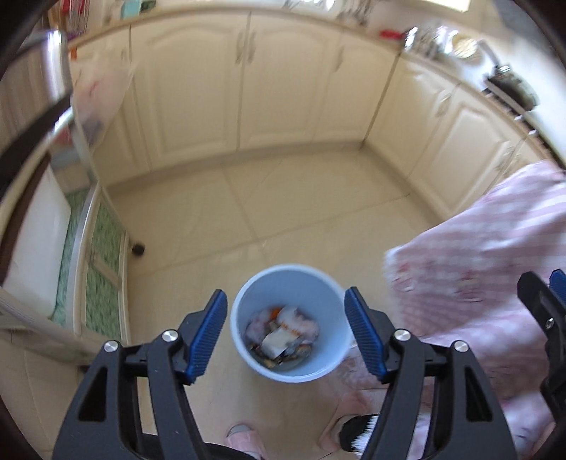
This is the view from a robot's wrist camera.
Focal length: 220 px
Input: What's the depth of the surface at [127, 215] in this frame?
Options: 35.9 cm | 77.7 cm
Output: 77.7 cm
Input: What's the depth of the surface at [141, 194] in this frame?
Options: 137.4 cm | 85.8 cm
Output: 85.8 cm
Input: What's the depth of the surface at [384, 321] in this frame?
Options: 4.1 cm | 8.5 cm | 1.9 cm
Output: 8.5 cm
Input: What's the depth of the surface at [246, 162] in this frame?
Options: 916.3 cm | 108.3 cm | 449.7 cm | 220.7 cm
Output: 108.3 cm
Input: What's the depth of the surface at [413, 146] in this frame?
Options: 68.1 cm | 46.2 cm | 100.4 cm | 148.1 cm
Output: 100.4 cm
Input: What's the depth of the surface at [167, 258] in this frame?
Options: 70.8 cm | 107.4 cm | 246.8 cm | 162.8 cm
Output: 70.8 cm
